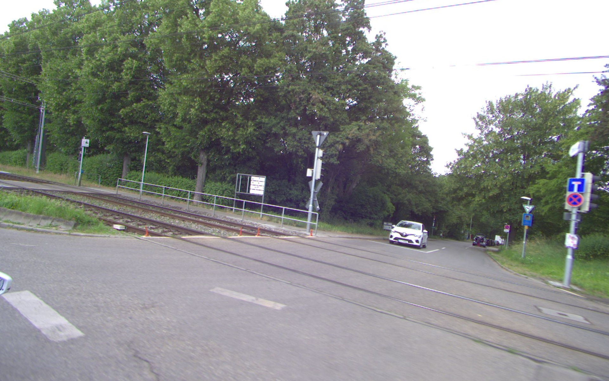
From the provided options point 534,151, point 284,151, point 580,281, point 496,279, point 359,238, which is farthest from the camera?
point 534,151

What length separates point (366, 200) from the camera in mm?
28355

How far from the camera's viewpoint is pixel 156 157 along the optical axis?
22.7 meters

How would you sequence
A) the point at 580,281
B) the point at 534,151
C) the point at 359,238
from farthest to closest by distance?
the point at 534,151
the point at 359,238
the point at 580,281

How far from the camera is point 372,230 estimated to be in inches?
1072

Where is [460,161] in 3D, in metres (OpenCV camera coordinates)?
(17.34, -4.02, 35.15)

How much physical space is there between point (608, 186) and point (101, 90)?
3537 cm

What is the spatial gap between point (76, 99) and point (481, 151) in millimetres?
38593

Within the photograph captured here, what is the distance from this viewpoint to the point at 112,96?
21.9 metres

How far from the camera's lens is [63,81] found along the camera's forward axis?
2490cm

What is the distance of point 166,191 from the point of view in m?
21.1

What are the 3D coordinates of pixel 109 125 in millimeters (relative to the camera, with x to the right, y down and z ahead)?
(-14143, -5092, 22504)

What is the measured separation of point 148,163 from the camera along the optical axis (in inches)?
866

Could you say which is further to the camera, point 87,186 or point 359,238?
point 87,186

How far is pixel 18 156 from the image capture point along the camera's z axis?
3211 centimetres

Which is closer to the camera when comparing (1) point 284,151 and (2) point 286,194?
(1) point 284,151

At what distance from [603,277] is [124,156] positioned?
27.9m

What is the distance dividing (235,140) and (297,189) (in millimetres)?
5096

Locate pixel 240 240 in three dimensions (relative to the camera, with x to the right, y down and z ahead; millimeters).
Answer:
(-1970, 1191, 9423)

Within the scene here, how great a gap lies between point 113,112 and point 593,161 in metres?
33.7

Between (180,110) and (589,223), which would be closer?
(180,110)

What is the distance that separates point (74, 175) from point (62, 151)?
2093 mm

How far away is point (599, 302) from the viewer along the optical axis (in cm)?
800
